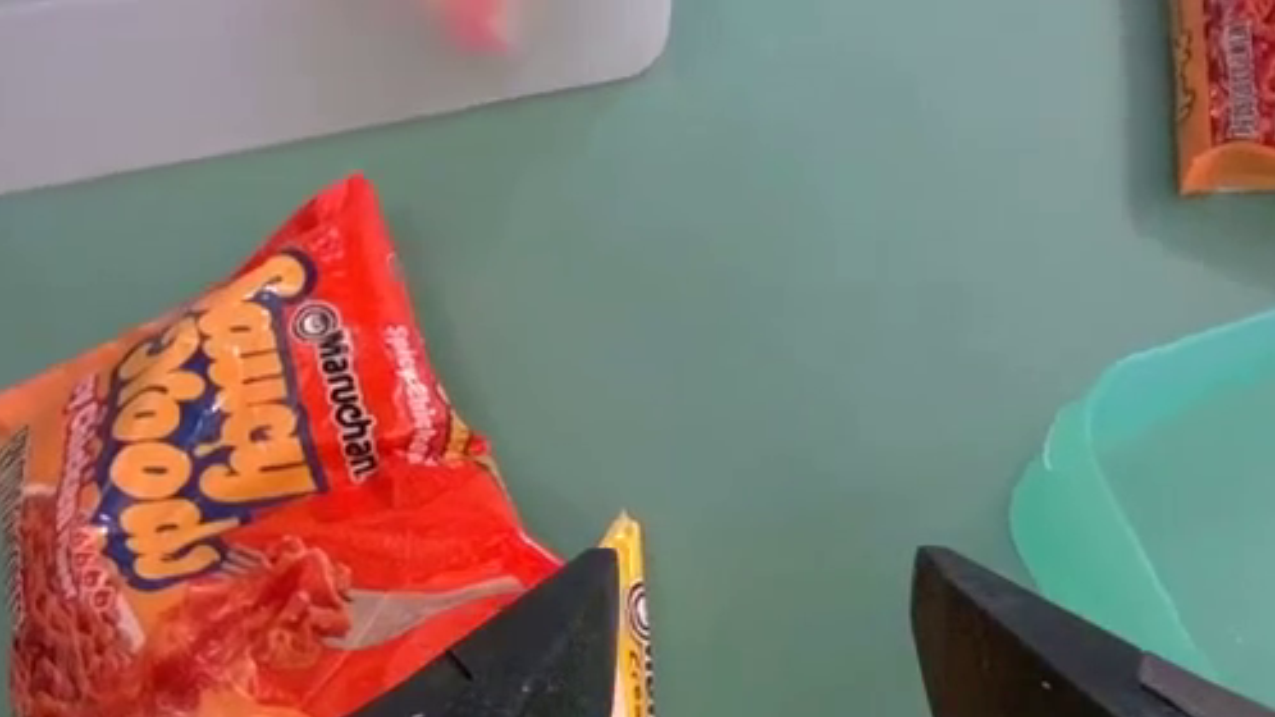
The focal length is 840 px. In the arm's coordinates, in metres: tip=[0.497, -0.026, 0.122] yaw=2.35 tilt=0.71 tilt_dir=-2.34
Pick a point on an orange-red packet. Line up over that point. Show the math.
Orange-red packet: pixel (226, 559)
Where the gripper would land: (758, 680)
Gap right in the picture: about -0.109 m
Gap up in the picture: about 0.018 m
Picture right, in the arm's axes = (cos(yaw), sin(yaw)) = (cos(2.35), sin(2.35)) = (-0.703, 0.711)
Picture up, in the arm's axes = (-sin(yaw), cos(yaw)) = (-0.711, -0.703)
Move = gap right * picture right + gap up * picture up = -0.109 * (-0.703, 0.711) + 0.018 * (-0.711, -0.703) = (0.064, -0.090) m
Goal = tip + move = (0.497, -0.026) + (0.064, -0.090) = (0.561, -0.116) m
Length of the move = sqrt(0.064^2 + (-0.090)^2) = 0.110 m
Lined up before the move (within 0.02 m)? 0.110 >= 0.02, so no
